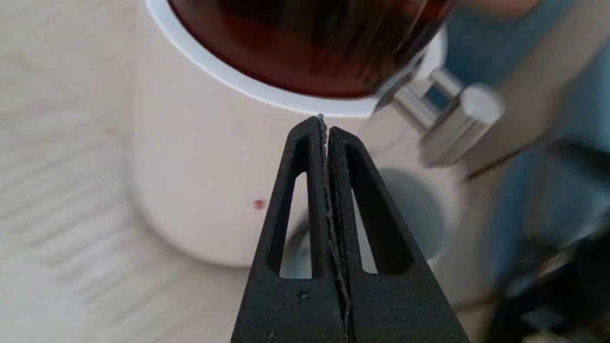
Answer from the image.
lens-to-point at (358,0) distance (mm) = 221
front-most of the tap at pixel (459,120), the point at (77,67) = tap at pixel (459,120)
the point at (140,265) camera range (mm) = 428
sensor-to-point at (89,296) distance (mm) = 399
